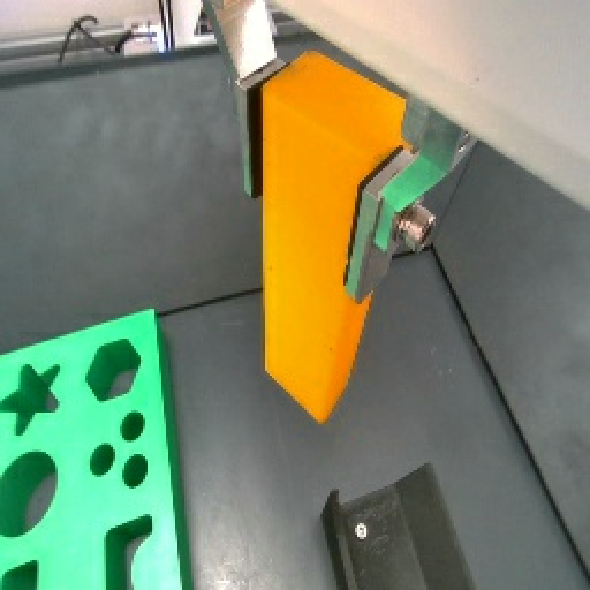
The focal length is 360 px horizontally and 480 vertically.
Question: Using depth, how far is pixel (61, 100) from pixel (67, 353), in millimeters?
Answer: Around 198 mm

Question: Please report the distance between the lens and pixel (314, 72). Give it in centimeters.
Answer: Around 13.4 cm

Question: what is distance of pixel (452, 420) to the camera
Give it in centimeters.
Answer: Around 39.3 cm

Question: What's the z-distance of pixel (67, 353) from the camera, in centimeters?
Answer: Around 36.0 cm

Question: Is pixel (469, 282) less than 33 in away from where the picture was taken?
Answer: Yes

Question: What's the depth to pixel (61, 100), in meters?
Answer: Around 0.373 m

